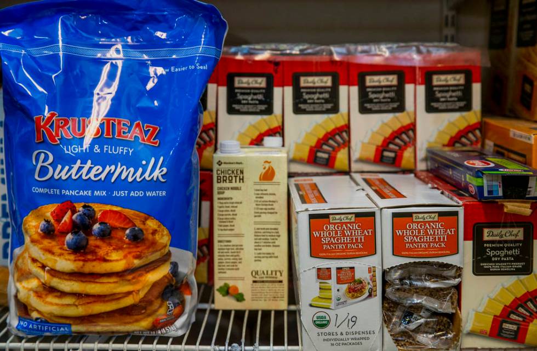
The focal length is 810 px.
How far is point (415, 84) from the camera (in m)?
1.141
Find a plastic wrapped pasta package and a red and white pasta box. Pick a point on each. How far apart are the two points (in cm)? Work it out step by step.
Plastic wrapped pasta package: pixel (424, 275), depth ≈ 97.4 cm
Red and white pasta box: pixel (447, 100), depth ≈ 113.8 cm
Difference in the image plane ≈ 23.5 cm
Depth difference = 113.8 − 97.4 = 16.4 cm
Total distance = √(difference in the image plane² + depth difference²) = √(23.5² + 16.4²) = 28.7 cm
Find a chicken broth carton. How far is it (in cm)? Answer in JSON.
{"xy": [250, 228], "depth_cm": 105.5}
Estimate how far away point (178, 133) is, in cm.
98.6
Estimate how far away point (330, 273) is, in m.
0.958
